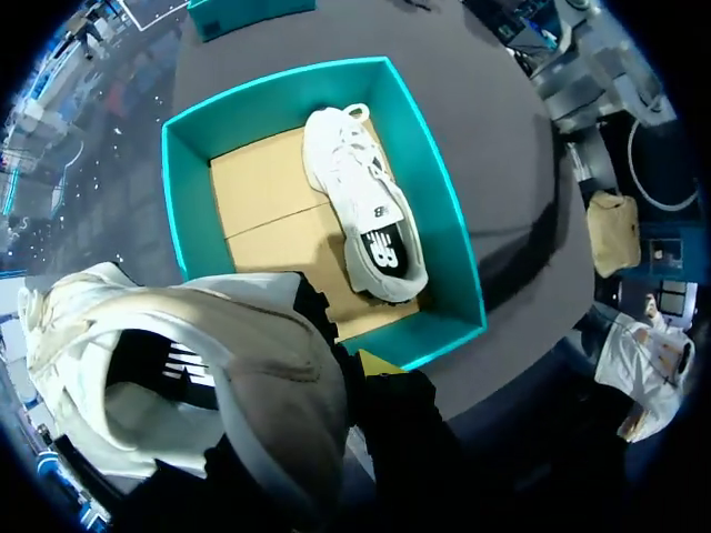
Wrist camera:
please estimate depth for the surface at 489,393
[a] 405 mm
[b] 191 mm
a
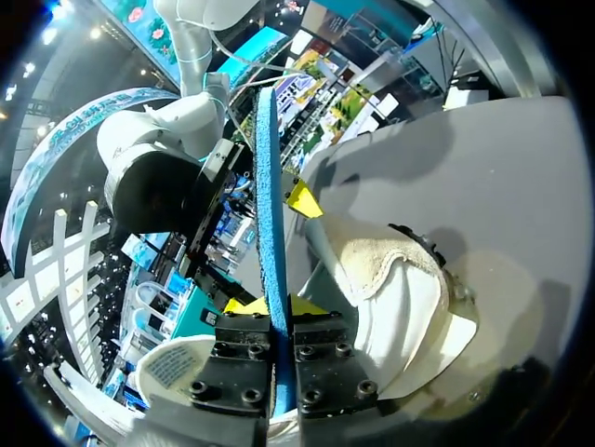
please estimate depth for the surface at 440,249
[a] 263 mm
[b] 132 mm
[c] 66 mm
b
